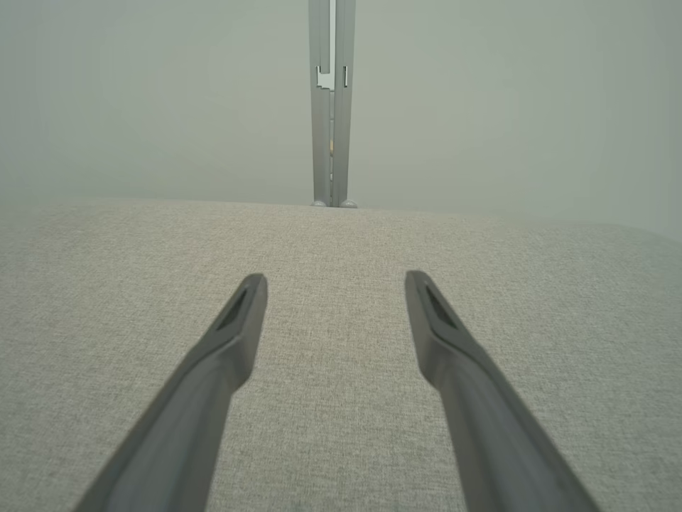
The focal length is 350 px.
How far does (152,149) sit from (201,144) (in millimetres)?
111

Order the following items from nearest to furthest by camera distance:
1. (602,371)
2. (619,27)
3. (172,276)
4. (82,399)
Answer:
(82,399) → (602,371) → (172,276) → (619,27)

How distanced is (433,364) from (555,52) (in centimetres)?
73.7

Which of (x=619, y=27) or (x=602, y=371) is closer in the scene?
(x=602, y=371)

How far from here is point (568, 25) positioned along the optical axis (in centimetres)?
58.8

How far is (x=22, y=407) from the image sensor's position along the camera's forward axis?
7.64 inches

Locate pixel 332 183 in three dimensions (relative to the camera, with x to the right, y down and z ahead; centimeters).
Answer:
(-1.6, -15.5, 74.9)

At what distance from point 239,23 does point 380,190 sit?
1.342ft

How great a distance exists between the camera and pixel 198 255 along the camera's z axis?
0.327 m

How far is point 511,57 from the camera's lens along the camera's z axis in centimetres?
61.6

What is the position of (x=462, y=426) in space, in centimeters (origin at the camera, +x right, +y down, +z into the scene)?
(2.4, 3.4, 7.0)

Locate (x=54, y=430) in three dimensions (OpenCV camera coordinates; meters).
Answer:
(-0.161, 0.099, 0.184)

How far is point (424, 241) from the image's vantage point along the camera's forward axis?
0.371 metres

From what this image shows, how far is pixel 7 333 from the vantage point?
239mm

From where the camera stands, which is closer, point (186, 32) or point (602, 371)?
point (602, 371)

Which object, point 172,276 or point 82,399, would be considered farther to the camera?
point 172,276

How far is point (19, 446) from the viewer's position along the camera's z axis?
177 mm

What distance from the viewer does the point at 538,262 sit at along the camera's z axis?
1.136 ft

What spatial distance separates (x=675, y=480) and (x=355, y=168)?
2.117ft

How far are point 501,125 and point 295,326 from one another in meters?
0.620

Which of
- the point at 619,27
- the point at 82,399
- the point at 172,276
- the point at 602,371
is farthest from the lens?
the point at 619,27

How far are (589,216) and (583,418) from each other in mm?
704

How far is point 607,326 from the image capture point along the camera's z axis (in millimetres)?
273
